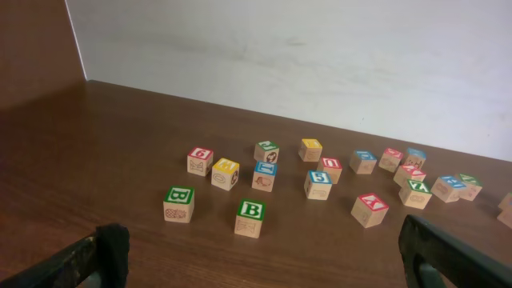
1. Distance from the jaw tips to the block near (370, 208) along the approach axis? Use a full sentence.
Counting only the direction the gripper points, the block near (370, 208) is ahead of the jaw tips by 19.1 cm.
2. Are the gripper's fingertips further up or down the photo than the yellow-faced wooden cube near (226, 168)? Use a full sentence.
The gripper's fingertips are further down in the photo.
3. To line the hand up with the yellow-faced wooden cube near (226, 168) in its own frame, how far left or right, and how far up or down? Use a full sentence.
The alignment correction needed for the yellow-faced wooden cube near (226, 168) in the gripper's own frame is 4.1 cm to the left and 11.9 cm down.
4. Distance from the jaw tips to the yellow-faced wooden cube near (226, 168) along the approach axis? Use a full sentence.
Counting only the direction the gripper points, the yellow-faced wooden cube near (226, 168) is ahead of the jaw tips by 24.2 cm.
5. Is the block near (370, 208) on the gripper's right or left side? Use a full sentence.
To center on the block near (370, 208), the arm must translate right.
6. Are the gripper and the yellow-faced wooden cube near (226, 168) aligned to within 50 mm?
No
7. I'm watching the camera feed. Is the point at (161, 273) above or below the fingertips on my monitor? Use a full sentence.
The point at (161, 273) appears below the fingertips in the image.
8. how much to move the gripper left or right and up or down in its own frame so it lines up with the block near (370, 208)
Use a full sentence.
The in-plane displacement from the gripper axis to the block near (370, 208) amounts to 14.7 cm to the right and 14.7 cm down.
